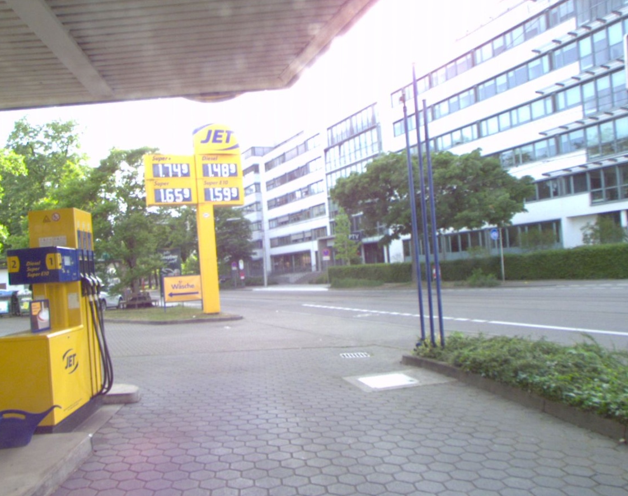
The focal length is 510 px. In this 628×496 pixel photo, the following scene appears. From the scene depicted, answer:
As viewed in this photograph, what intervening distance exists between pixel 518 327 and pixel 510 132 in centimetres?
3327

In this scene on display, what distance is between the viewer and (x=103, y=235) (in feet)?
76.8

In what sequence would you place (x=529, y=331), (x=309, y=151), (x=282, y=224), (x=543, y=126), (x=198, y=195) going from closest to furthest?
(x=529, y=331)
(x=198, y=195)
(x=543, y=126)
(x=309, y=151)
(x=282, y=224)

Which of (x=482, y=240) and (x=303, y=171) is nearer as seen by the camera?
(x=482, y=240)

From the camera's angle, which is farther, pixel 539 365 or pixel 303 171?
pixel 303 171

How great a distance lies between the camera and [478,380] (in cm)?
667

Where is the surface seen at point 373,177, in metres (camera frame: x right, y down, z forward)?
(3.66, -4.63, 35.05)

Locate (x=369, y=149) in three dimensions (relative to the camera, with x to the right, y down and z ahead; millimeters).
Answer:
(5987, -11491, 61923)

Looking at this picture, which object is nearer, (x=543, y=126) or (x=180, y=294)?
(x=180, y=294)

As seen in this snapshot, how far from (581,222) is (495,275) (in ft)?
39.0

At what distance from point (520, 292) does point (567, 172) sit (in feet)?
59.4

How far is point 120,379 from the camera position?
8509mm

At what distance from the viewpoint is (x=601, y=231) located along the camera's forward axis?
116 feet

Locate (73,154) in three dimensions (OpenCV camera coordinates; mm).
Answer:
(-27506, -10562, 55123)

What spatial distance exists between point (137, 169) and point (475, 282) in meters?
20.7

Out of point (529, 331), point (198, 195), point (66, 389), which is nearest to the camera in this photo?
point (66, 389)

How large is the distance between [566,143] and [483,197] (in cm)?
1648

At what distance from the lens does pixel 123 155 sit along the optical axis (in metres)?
25.7

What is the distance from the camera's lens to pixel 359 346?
11.9m

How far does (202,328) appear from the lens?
17653 millimetres

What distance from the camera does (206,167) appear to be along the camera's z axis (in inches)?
814

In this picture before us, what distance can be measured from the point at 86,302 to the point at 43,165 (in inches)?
2259

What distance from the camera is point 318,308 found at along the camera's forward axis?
78.5ft
